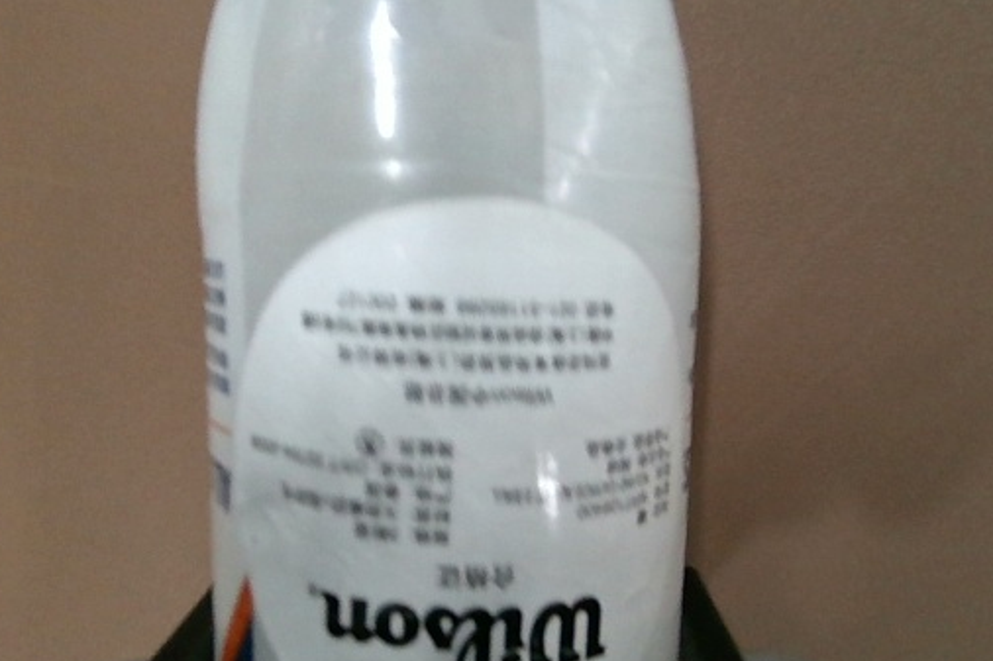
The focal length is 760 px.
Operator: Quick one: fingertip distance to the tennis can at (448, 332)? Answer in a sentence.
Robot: The straight-line distance between the gripper tips and the tennis can at (448, 332) is 9.0 centimetres.
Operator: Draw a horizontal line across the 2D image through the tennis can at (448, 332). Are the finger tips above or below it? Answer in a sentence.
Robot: The finger tips appear below the tennis can at (448, 332) in the 2D image.
